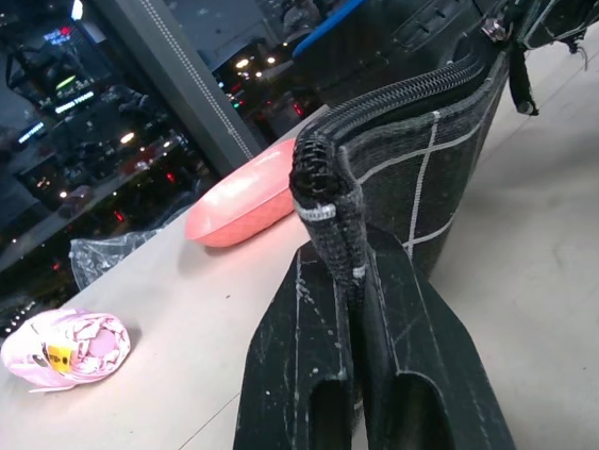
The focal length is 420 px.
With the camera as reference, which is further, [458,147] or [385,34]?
[385,34]

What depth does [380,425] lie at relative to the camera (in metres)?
0.063

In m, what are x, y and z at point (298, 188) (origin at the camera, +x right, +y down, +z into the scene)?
(0.000, -0.006, 0.069)

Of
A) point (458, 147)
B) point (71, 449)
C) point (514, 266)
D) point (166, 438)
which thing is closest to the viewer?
point (458, 147)

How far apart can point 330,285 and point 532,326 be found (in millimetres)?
122

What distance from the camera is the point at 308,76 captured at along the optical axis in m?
0.489

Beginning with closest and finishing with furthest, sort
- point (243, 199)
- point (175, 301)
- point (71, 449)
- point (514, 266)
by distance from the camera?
1. point (514, 266)
2. point (71, 449)
3. point (175, 301)
4. point (243, 199)

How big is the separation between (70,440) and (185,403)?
9.6 cm

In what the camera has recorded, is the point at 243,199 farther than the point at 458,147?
Yes

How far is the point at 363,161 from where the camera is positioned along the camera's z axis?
3.70 inches

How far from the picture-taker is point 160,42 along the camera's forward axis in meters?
0.752

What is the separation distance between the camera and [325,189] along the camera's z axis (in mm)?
66

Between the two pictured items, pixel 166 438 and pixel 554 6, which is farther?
pixel 166 438

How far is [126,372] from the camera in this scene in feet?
0.990

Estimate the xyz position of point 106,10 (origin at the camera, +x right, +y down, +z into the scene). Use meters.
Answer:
(-0.330, -0.370, 0.738)

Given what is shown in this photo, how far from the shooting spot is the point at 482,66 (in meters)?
0.119

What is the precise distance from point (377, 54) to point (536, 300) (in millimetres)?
291

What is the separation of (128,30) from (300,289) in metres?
0.817

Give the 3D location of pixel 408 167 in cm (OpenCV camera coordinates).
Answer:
(2.8, -1.5, 11.0)

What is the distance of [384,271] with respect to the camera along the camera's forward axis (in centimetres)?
7.1

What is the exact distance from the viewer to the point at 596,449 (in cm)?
11.5
